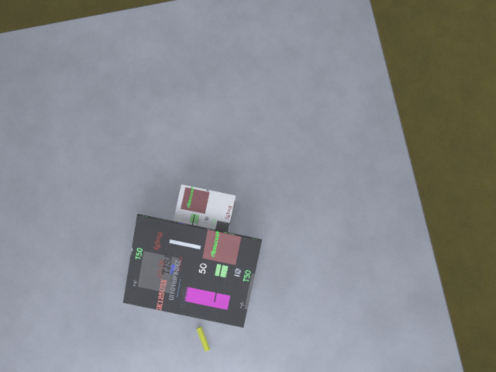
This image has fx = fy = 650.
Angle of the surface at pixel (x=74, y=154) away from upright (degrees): 90°
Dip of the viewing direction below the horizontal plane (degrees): 81°
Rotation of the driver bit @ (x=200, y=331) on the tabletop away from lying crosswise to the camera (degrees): 68°
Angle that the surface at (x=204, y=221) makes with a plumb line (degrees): 90°
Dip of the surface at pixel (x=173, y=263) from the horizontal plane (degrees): 23°
